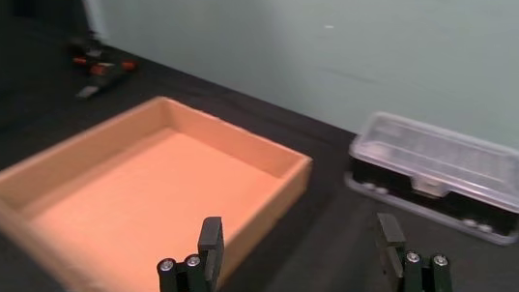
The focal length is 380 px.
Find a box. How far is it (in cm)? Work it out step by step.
Location: (118, 199)
Opposite edges: (59, 279), (204, 114)
Span in pixels = sqrt((204 - 59)^2 + (279 - 114)^2) = 220 px
Actual span ≈ 20.8 cm
Distance = focal length * actual span / span in pixels = 380 * 20.8 / 220 = 35.9 cm
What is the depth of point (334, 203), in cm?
37.2
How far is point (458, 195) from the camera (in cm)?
33.9
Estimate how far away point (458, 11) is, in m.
0.610
